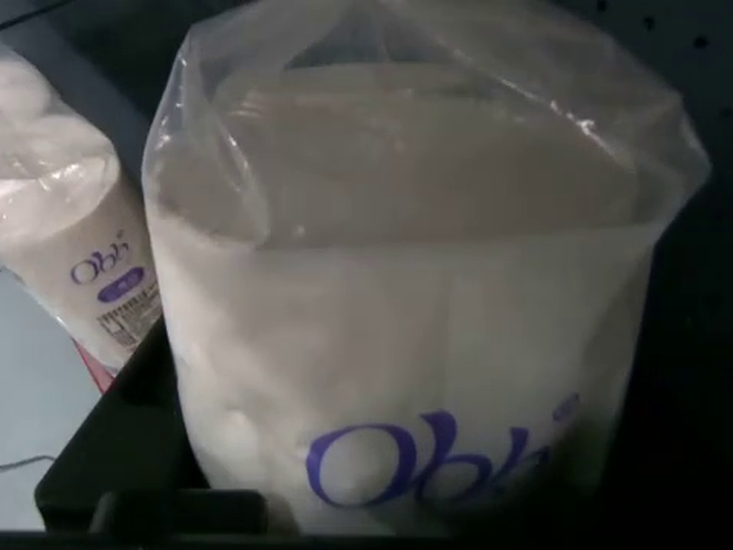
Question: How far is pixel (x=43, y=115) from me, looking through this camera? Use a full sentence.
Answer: The camera is separated from pixel (x=43, y=115) by 22.5 centimeters.

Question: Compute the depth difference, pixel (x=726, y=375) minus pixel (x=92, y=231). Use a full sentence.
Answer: From the viewpoint, pixel (x=726, y=375) is farther than pixel (x=92, y=231) by approximately 8.4 centimeters.

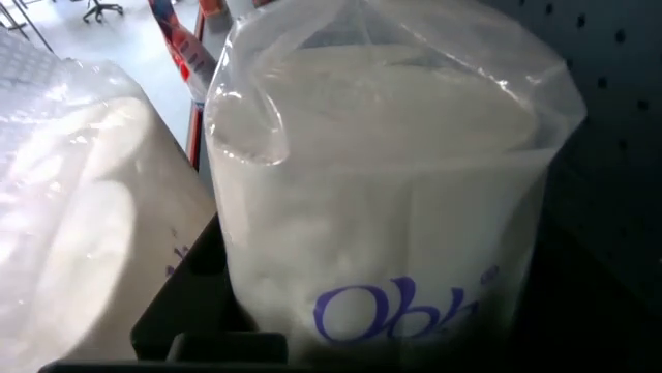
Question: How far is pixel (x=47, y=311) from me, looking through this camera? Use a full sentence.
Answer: The camera is separated from pixel (x=47, y=311) by 10.3 centimeters.

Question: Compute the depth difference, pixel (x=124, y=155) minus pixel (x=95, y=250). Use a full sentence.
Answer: From the viewpoint, pixel (x=124, y=155) is farther than pixel (x=95, y=250) by approximately 3.5 centimeters.

